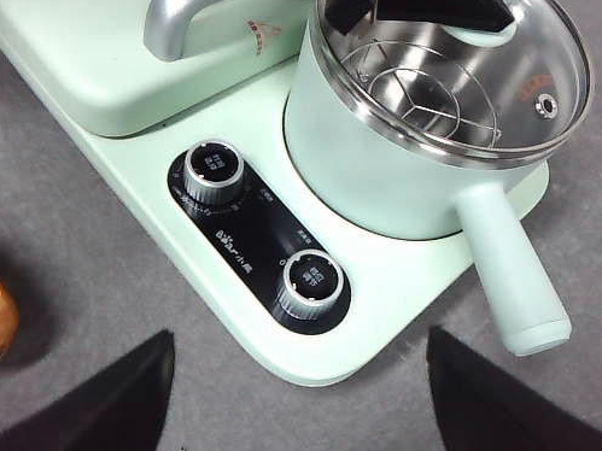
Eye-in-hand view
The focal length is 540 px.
(1) Which is the more faraway one, the point at 161,6 or the point at 584,227?
Solution: The point at 584,227.
(2) Let me know the depth of the point at 532,165.
Solution: Approximately 28.1cm.
(3) What distance separates the point at 279,385 from the camera?
Solution: Approximately 33.0cm.
(4) Where along the depth axis is the point at 140,396, counting from the camera?
Solution: Approximately 10.1cm.
(5) Work out whether the point at 27,63 or the point at 501,215 is the more distant one.
Solution: The point at 27,63.
